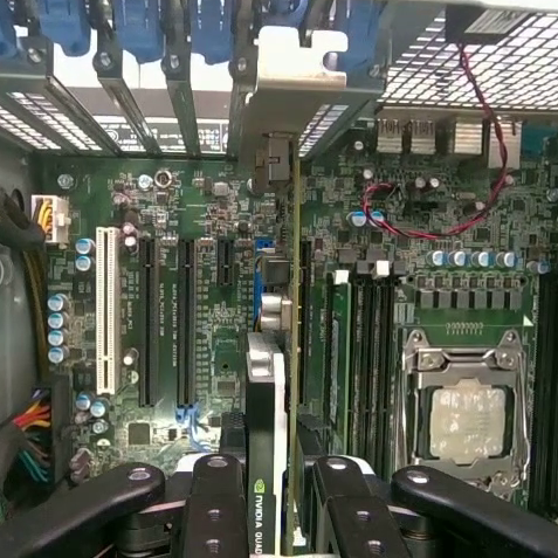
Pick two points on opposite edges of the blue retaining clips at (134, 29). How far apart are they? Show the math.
Real size ≈ 1.2 cm
Endpoints: (116, 31), (161, 28)
Apparent size = sqrt((161 - 116)^2 + (31 - 28)^2) = 45 px
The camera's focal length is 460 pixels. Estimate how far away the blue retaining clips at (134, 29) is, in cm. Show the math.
Depth = focal length * real size / apparent size = 460 * 1.2 / 45 = 12.3 cm
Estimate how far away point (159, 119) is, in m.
0.183
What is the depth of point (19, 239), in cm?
18.7
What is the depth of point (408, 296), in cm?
25.6
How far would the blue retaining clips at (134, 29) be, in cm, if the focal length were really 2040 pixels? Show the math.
Depth = focal length * real size / apparent size = 2040 * 1.2 / 45 = 54.4 cm
